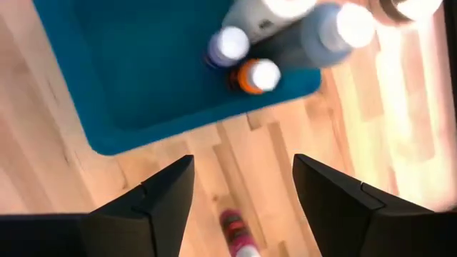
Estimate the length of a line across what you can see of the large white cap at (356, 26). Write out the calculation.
Physical size ≈ 3.0 cm
Edges: (336, 16), (374, 35)
Size in the image = √((374 − 336)² + (35 − 16)²) = 42 px
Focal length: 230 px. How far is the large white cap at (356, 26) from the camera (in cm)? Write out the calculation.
Distance from the camera = focal length × physical size / size in the image = 230 × 3.0 / 42 = 16.4 cm
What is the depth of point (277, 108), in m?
0.328
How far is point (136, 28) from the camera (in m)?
0.274
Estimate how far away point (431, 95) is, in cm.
38.6
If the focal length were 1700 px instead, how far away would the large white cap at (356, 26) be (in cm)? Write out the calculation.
Distance from the camera = focal length × physical size / size in the image = 1700 × 3.0 / 42 = 121.4 cm
